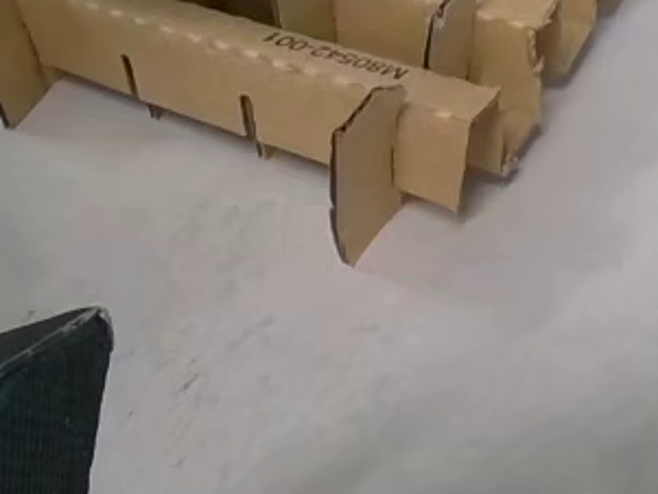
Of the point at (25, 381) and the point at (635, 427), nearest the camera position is the point at (25, 381).
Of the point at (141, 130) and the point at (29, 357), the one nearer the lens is the point at (29, 357).
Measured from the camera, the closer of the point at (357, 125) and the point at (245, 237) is the point at (357, 125).
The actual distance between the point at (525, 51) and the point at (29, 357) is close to 18.9 centimeters.
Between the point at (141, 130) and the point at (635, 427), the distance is 17.3 centimeters.
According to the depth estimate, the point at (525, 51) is 23.7 centimeters from the camera.
